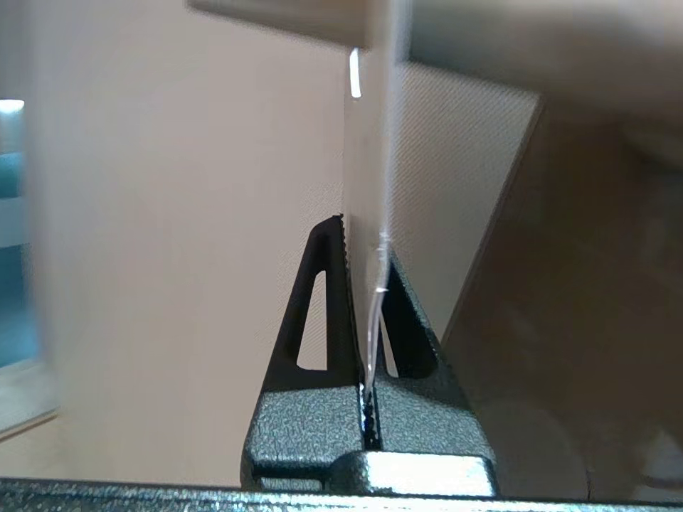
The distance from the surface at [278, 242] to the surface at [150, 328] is 209 millimetres.
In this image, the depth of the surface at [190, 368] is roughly 335 millimetres.
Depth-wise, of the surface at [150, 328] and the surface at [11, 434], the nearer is the surface at [150, 328].
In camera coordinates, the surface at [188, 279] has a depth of 309 millimetres.
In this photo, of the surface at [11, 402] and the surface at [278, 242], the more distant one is the surface at [11, 402].
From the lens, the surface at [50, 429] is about 1040 millimetres away.
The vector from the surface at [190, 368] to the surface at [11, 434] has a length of 1012 millimetres.
